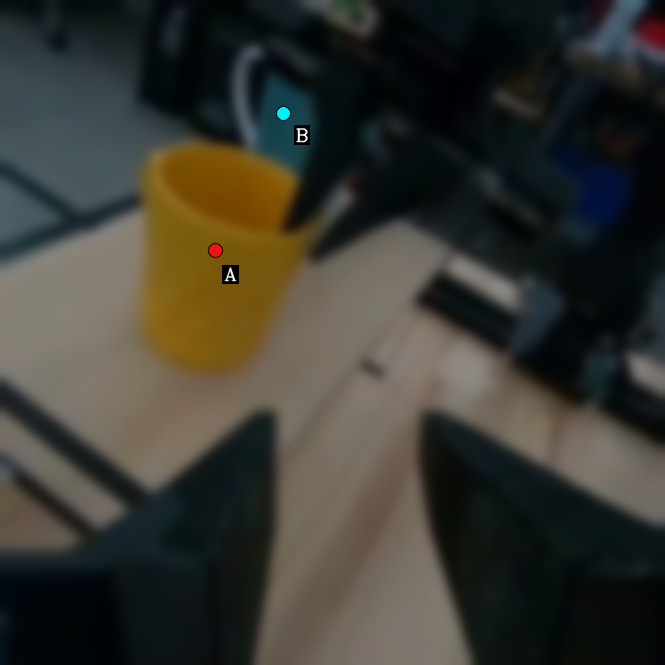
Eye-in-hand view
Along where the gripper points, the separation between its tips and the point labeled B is 38.8 cm.
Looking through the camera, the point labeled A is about 27.6 cm away.
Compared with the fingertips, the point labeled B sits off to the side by 2.5 cm to the left.
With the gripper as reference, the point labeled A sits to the left.
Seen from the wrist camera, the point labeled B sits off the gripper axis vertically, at 6.2 cm up.
